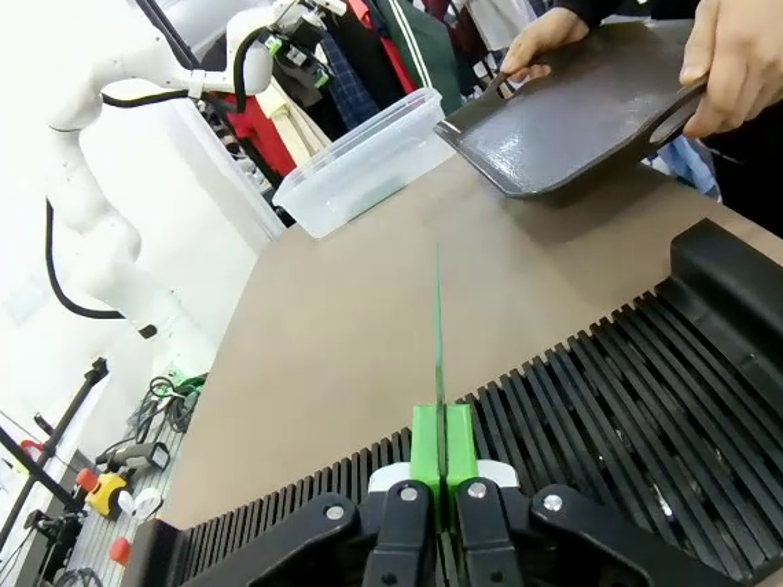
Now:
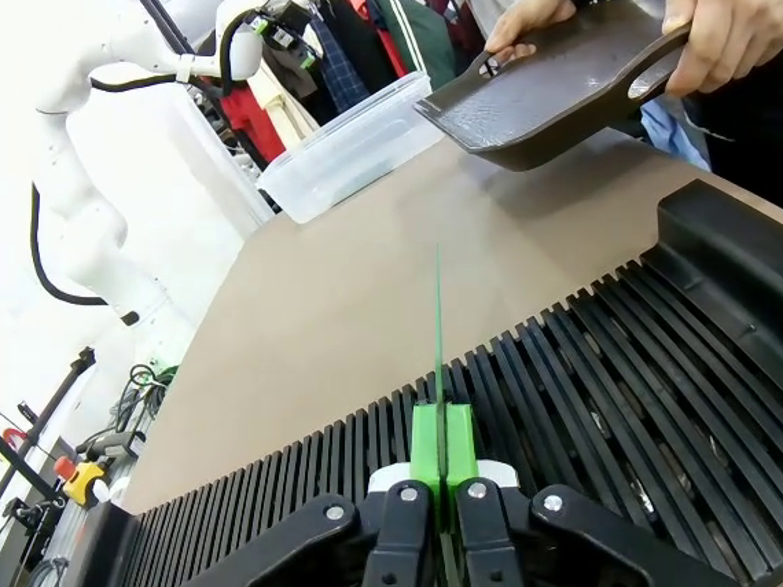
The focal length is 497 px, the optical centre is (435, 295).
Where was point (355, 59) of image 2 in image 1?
[359, 68]
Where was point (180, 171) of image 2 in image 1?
[187, 180]
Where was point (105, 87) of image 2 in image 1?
[116, 102]
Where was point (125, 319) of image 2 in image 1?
[143, 332]
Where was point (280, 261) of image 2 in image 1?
[300, 277]
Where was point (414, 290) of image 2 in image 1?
[441, 311]
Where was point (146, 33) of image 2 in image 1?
[157, 50]
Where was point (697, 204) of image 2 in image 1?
[705, 243]
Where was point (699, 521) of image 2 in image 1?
[709, 521]
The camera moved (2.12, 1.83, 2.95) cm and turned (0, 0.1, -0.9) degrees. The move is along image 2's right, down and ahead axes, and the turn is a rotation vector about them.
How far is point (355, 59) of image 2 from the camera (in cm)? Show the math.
In image 1: (359, 68)
Lens distortion: too large to triangulate
Depth ≈ 170.5 cm
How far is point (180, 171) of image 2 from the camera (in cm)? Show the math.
In image 1: (187, 180)
Lens distortion: too large to triangulate
Depth ≈ 178.3 cm
